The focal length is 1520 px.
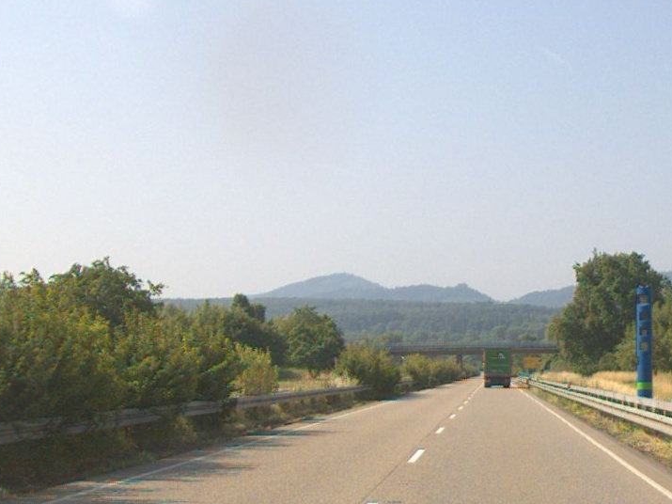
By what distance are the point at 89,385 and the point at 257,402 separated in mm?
20481

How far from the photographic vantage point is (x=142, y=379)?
96.5 ft

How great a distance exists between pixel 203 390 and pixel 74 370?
43.6ft

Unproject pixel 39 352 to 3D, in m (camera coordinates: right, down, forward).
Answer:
(-4.24, 1.40, 22.62)

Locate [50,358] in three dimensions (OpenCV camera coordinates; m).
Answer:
(-4.12, 1.49, 22.72)

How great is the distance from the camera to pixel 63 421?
79.0ft

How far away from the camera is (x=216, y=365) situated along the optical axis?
37.4 m

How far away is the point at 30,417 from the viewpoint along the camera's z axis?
22.5 meters

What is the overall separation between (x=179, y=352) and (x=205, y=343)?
5.45 meters

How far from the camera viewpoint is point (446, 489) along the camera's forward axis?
64.1 feet

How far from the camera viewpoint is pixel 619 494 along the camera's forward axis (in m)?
19.0

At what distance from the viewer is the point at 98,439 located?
1061 inches

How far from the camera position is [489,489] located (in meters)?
19.5

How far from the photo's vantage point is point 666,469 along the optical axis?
23.8m

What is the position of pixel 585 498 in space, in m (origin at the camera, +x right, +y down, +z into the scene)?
(3.04, 2.88, 18.27)
